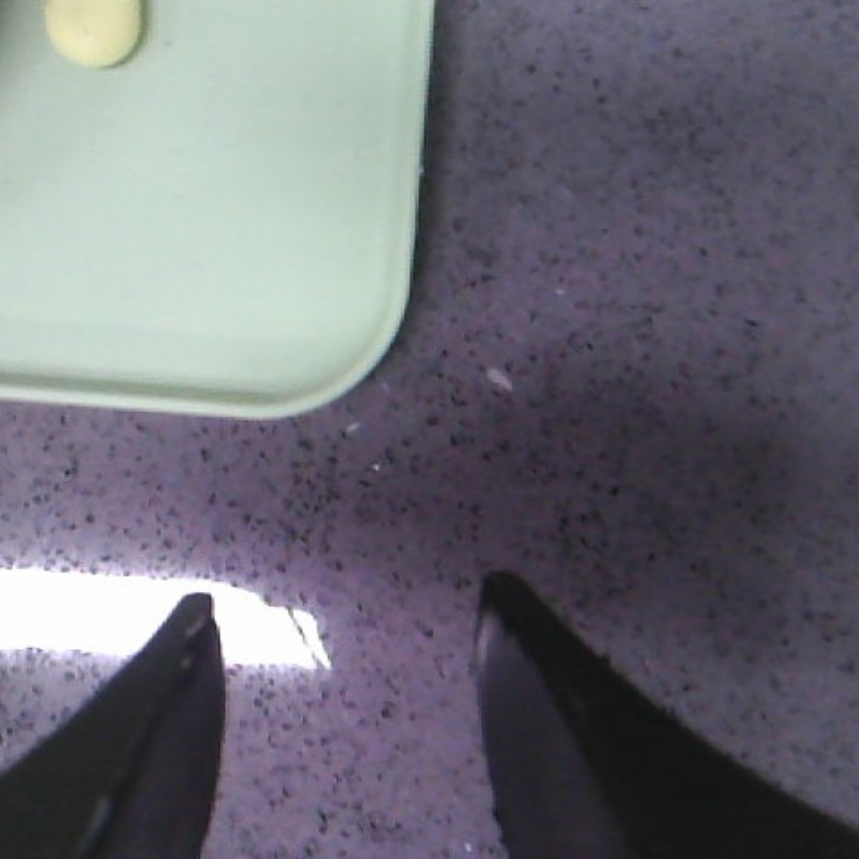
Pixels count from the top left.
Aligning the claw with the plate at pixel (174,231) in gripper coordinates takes 1.8 inches to the left and 1.4 inches up.
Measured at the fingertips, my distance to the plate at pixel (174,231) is 5.2 inches.
